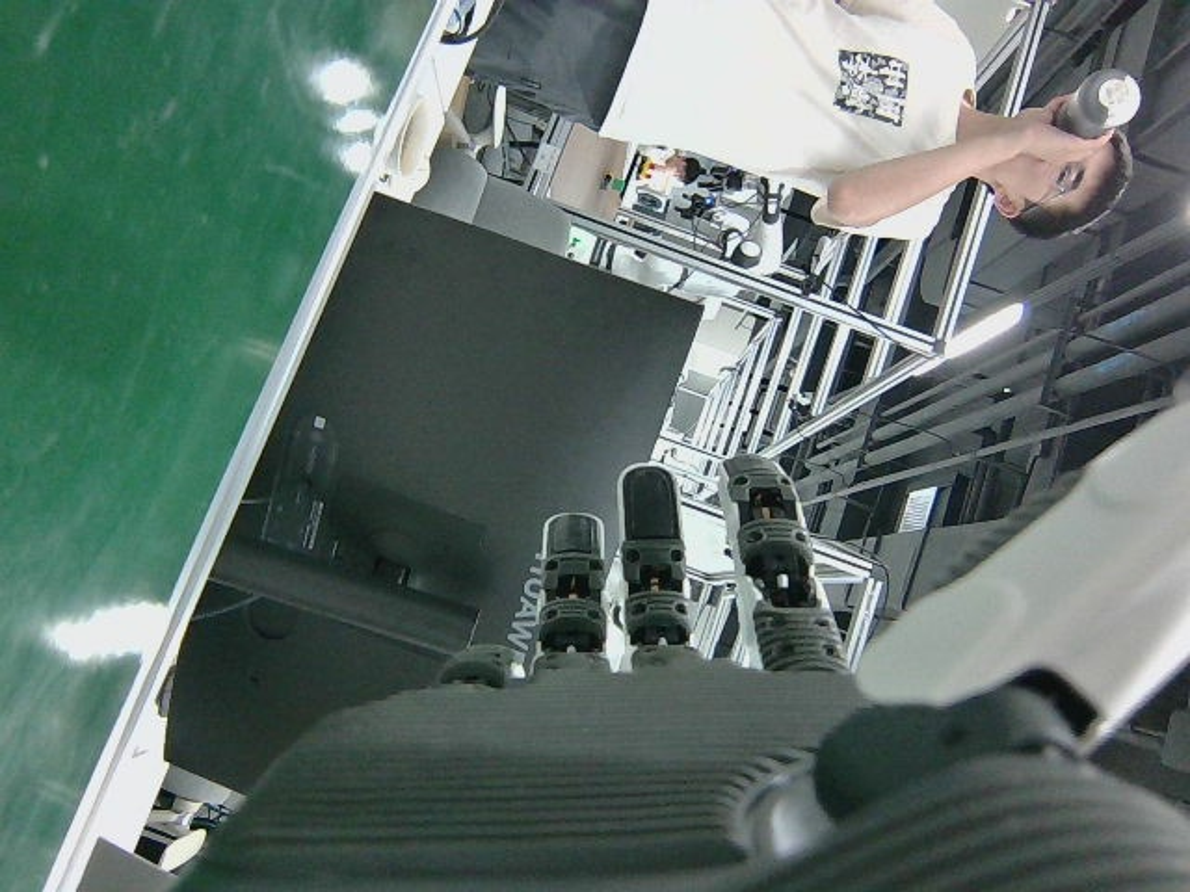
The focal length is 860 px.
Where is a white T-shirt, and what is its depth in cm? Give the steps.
Pixel: (800, 93)
Edges: (616, 98), (962, 98)
Span in pixels = 962 − 616 = 346 px
Physical span ≈ 51.9 cm
Distance from the camera = focal length × physical span ÷ span in pixels = 860 × 51.9 ÷ 346 = 129.0 cm
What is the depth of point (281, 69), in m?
0.20
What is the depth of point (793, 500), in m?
0.21
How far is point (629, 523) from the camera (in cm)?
24.0
